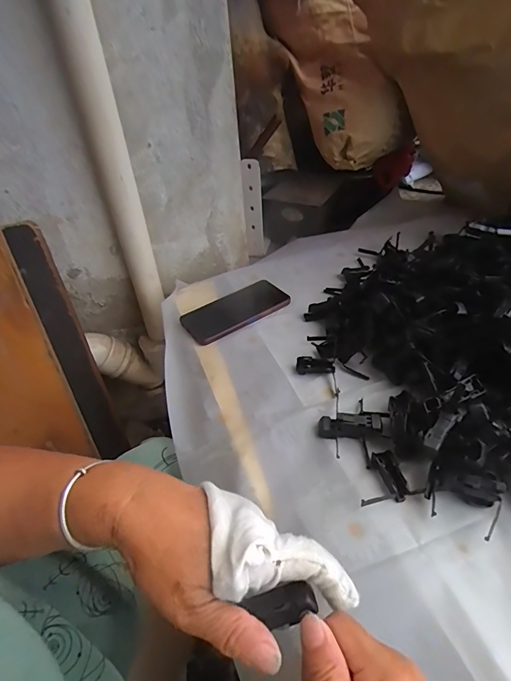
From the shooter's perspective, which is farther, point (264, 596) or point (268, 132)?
point (268, 132)

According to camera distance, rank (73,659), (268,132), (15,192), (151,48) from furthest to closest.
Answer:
1. (268,132)
2. (15,192)
3. (151,48)
4. (73,659)

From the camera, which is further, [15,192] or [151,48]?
[15,192]

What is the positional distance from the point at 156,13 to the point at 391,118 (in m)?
0.412

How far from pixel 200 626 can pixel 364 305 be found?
407mm

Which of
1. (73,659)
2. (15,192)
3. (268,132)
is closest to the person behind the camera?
(73,659)

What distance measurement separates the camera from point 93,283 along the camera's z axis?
0.707 meters

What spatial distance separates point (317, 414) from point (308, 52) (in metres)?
0.674

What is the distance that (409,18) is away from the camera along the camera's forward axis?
1.654 ft

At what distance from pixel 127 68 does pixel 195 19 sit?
0.111 m

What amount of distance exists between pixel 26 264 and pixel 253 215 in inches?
16.07

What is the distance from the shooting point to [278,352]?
1.701ft

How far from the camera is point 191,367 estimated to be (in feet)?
1.694

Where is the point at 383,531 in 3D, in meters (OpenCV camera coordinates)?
(0.111, 0.165, 0.326)

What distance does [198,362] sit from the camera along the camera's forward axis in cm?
52.5

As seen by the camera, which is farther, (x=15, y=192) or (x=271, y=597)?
(x=15, y=192)

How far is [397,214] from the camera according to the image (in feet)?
2.661

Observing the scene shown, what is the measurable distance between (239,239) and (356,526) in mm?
555

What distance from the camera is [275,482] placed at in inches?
14.54

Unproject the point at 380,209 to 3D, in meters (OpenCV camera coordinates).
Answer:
(0.267, -0.282, 0.809)

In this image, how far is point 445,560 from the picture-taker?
0.308 metres

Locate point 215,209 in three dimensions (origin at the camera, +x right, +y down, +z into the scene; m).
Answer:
(-0.072, -0.237, 0.680)

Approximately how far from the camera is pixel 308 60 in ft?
2.309
